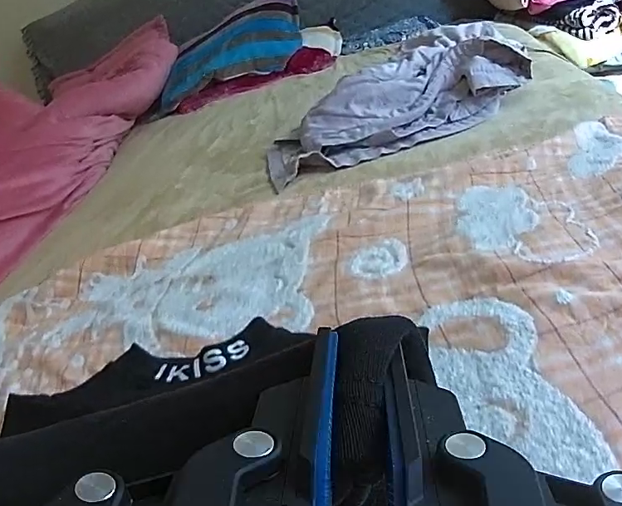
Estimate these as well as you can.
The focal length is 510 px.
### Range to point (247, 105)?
I'd say 58.0 in.

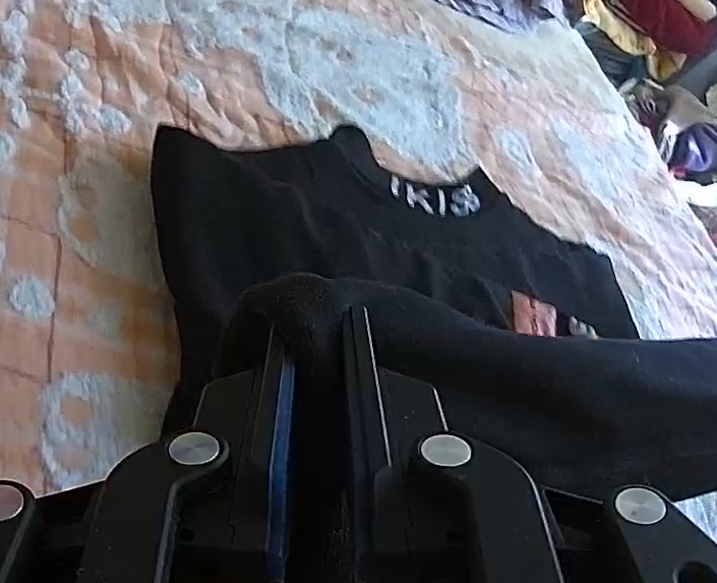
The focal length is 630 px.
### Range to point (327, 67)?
I'd say 19.5 in.

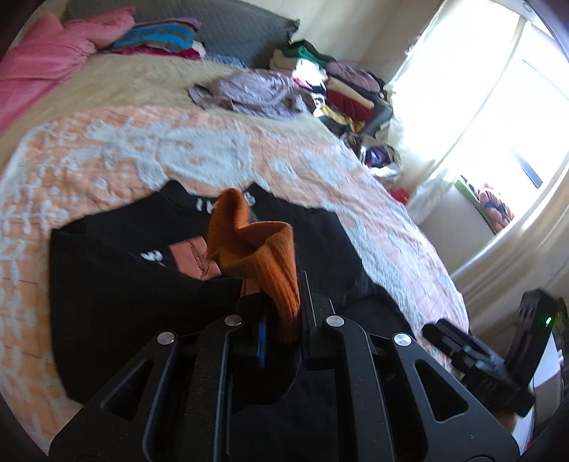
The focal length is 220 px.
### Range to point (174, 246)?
I'd say 8.2 in.

